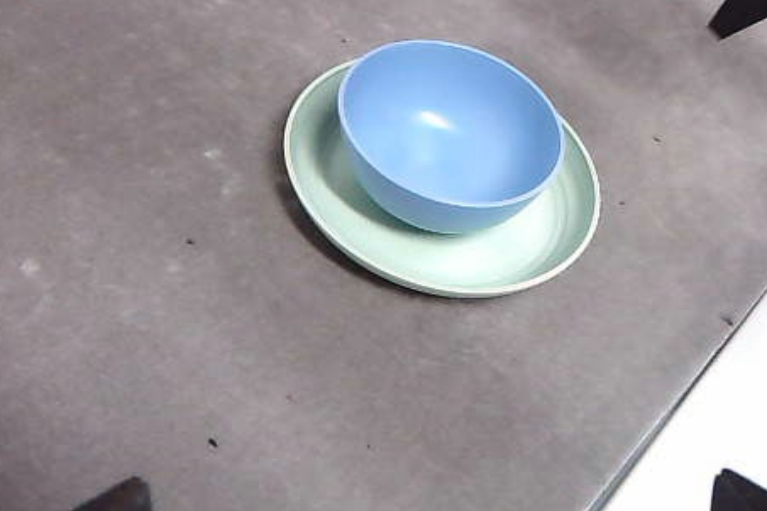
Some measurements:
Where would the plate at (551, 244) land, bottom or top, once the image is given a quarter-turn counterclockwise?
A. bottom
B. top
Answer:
B. top
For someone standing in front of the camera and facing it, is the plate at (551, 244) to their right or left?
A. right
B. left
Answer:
B. left
